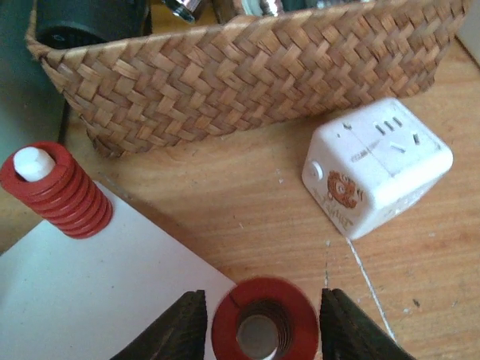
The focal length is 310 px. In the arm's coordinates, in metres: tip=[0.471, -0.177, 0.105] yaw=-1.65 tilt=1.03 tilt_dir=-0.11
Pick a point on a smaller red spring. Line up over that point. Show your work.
Smaller red spring: at (66, 197)
Spot straight below the gripper: (262, 304)
Gap right in the picture ≈ -0.089 m
Gap up in the picture ≈ 0.053 m
Picture right, in the arm's axes = (cos(yaw), sin(yaw)) = (cos(-1.65), sin(-1.65)) = (-0.079, -0.997)
Picture up, in the arm's axes = (-sin(yaw), cos(yaw)) = (0.997, -0.079)
Move = gap right × picture right + gap up × picture up = -0.089 × (-0.079, -0.997) + 0.053 × (0.997, -0.079) = (0.060, 0.085) m
Target = tip + move = (0.471, -0.177) + (0.060, 0.085) = (0.531, -0.092) m
Distance to move = √(0.060² + 0.085²) = 0.104 m
Lined up already (within 0.02 m)? 0.104 ≥ 0.02, so no
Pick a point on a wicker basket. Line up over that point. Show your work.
Wicker basket: at (156, 91)
Spot straight below the gripper: (262, 304)
Gap right in the picture ≈ -0.060 m
Gap up in the picture ≈ 0.124 m
Picture right, in the arm's axes = (cos(yaw), sin(yaw)) = (cos(-1.65), sin(-1.65)) = (-0.079, -0.997)
Picture up, in the arm's axes = (-sin(yaw), cos(yaw)) = (0.997, -0.079)
Move = gap right × picture right + gap up × picture up = -0.060 × (-0.079, -0.997) + 0.124 × (0.997, -0.079) = (0.128, 0.050) m
Target = tip + move = (0.471, -0.177) + (0.128, 0.050) = (0.599, -0.127) m
Distance to move = √(0.128² + 0.050²) = 0.137 m
Lined up already (within 0.02 m)? 0.137 ≥ 0.02, so no
